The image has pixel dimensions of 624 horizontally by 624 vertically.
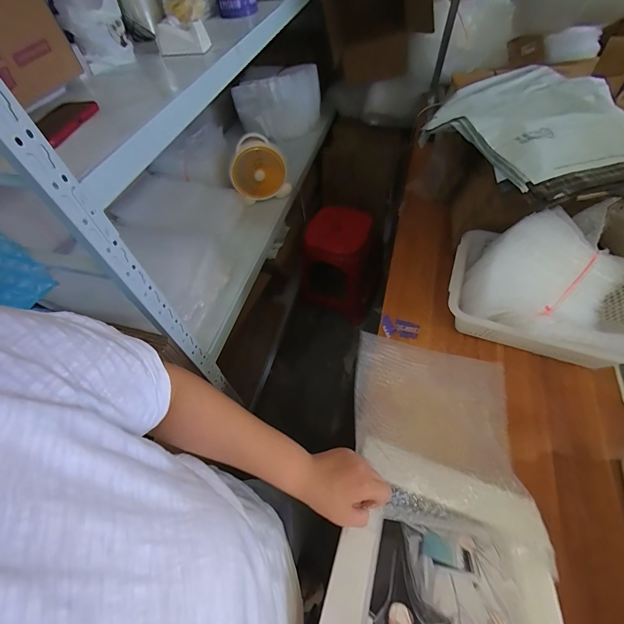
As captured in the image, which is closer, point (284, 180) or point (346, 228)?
point (284, 180)

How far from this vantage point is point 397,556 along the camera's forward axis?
39.6 cm

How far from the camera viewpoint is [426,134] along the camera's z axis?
773 mm

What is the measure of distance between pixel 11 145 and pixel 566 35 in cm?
162.1

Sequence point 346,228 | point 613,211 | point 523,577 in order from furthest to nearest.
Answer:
point 346,228 → point 613,211 → point 523,577

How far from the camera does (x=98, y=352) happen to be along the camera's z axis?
0.772 ft

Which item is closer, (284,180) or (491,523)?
(491,523)

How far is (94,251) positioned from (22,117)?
200 mm

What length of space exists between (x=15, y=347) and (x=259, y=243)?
3.194 feet

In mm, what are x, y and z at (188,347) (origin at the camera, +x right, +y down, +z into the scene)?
(-306, 88, 804)

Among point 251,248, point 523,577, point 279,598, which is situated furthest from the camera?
point 251,248

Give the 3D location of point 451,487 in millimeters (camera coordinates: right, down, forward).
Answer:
(200, 252, 464)

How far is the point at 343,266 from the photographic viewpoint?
1475mm

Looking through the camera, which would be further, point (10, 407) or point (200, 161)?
point (200, 161)

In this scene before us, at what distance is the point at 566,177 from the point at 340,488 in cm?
62.6

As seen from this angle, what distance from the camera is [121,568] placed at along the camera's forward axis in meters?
0.17

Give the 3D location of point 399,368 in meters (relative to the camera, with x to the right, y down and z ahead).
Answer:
(0.178, 0.115, 0.656)

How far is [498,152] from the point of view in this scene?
615mm

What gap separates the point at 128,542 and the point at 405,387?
1.766ft

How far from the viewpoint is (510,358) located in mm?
675

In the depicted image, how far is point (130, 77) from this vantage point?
0.80m

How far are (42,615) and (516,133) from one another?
0.84 metres

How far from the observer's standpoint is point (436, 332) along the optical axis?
724 mm
